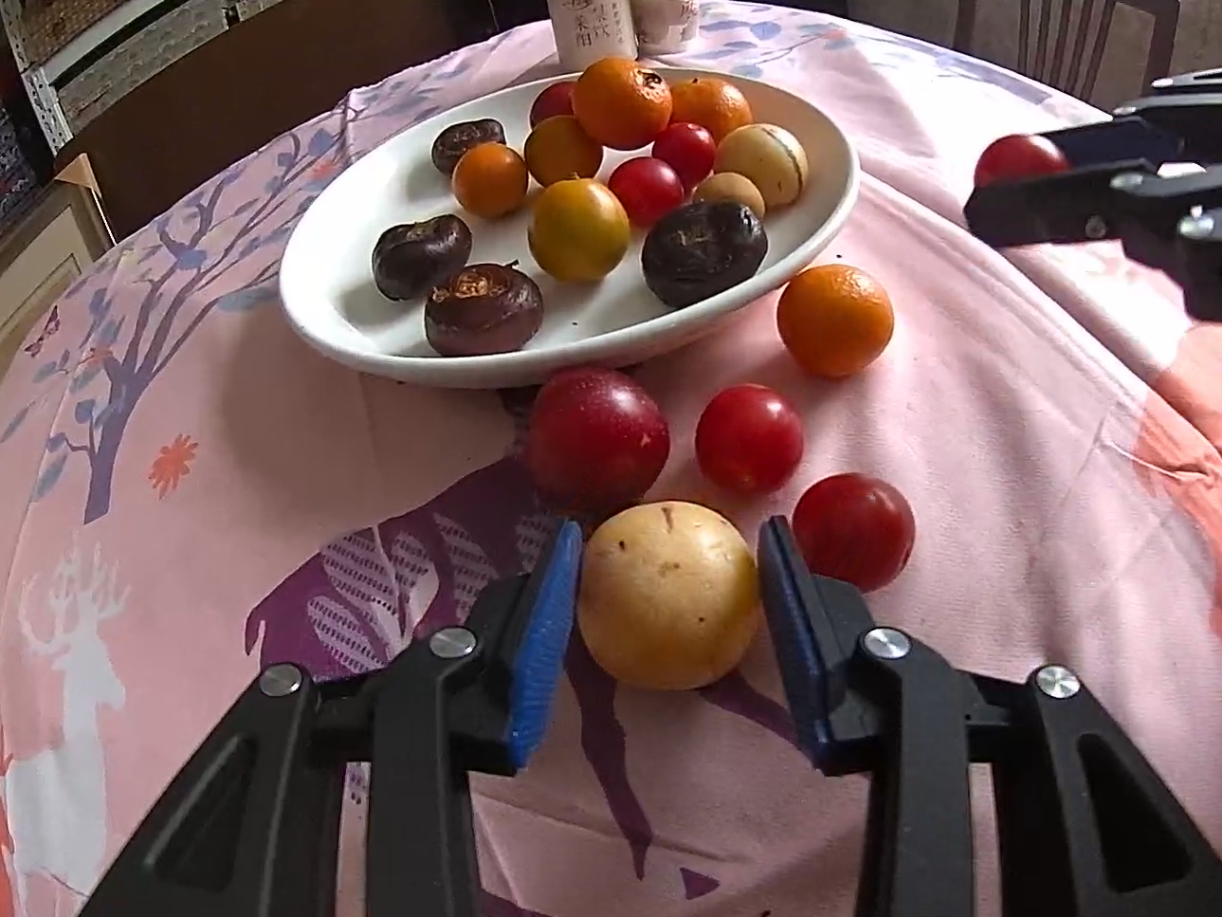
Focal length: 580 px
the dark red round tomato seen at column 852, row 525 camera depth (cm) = 12
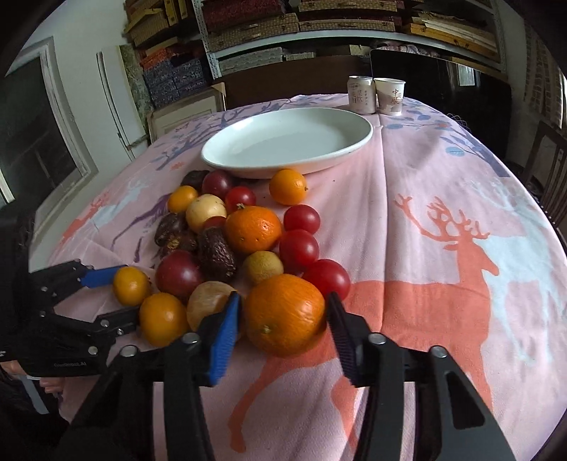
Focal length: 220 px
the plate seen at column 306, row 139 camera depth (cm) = 32
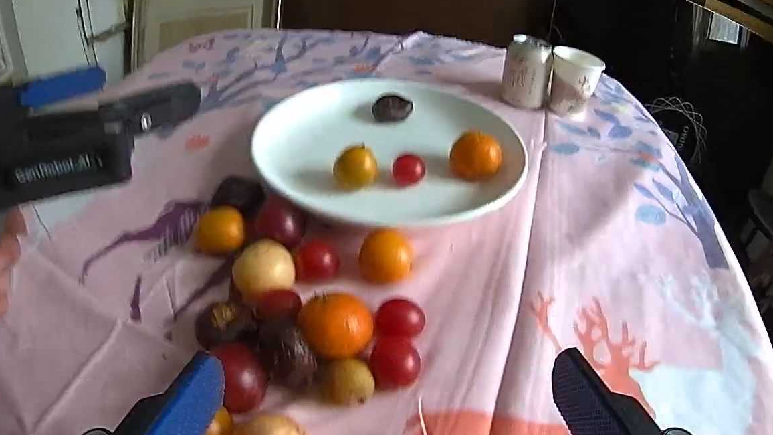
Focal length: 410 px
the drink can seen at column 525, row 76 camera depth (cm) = 49
